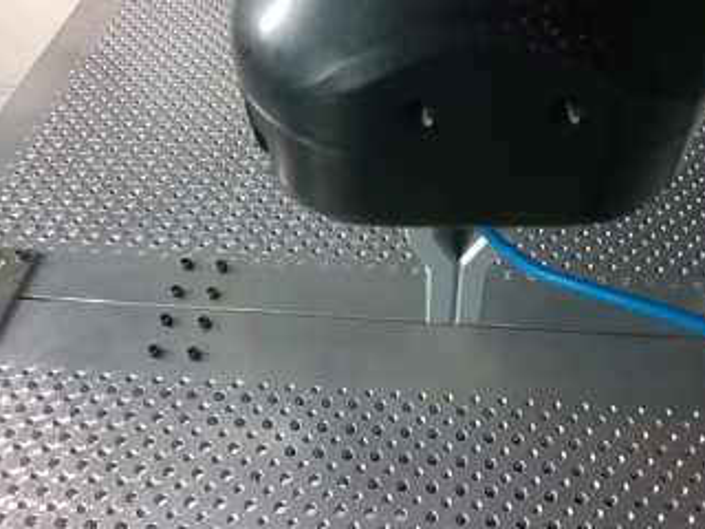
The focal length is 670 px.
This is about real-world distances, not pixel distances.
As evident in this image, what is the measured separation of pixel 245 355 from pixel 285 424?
0.070 metres

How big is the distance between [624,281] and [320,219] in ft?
0.905

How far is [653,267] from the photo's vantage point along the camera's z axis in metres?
0.566

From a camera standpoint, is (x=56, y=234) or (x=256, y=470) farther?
(x=56, y=234)

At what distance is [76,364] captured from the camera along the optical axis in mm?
528

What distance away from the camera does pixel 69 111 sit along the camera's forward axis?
0.742 m

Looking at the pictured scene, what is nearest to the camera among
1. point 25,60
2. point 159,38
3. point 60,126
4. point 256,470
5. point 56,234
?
point 256,470

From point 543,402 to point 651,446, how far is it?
0.080m

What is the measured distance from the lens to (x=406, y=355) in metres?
0.518

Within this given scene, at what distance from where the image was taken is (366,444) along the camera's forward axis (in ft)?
1.555

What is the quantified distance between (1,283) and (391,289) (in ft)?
1.060

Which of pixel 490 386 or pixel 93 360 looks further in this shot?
pixel 93 360

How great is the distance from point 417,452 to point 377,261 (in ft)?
0.599

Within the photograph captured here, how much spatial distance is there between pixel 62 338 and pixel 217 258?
0.444 feet

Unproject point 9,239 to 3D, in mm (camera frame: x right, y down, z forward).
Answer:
(-302, -22, 619)

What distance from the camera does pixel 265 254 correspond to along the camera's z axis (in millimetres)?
595

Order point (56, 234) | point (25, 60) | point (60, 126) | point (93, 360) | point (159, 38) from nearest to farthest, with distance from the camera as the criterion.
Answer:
point (93, 360) → point (56, 234) → point (60, 126) → point (159, 38) → point (25, 60)

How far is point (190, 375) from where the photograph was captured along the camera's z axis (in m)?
0.516

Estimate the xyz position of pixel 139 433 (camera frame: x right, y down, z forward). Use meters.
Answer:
(-0.150, 0.120, 0.485)

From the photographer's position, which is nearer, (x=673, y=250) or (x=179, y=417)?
(x=179, y=417)

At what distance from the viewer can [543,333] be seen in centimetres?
52.6

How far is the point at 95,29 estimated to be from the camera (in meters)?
0.849

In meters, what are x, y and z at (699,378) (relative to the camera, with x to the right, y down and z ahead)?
(0.264, 0.086, 0.492)
